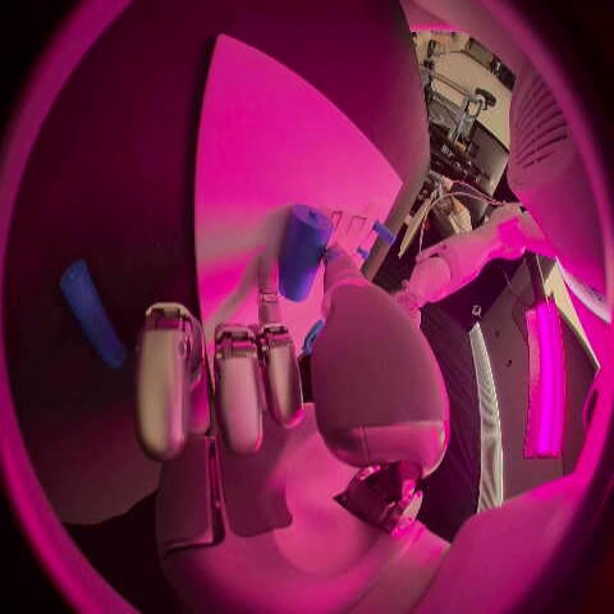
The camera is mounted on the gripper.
Estimate the distance between the camera and the surface at (165, 191). Give it in millimetres. No need to be exact. 56 millimeters
How far into the scene is the surface at (449, 246), counting from the camera (millimetres)? No need to be exact. 346 millimeters
The surface at (291, 183) — depth (millimetres)? No need to be exact. 107 millimeters
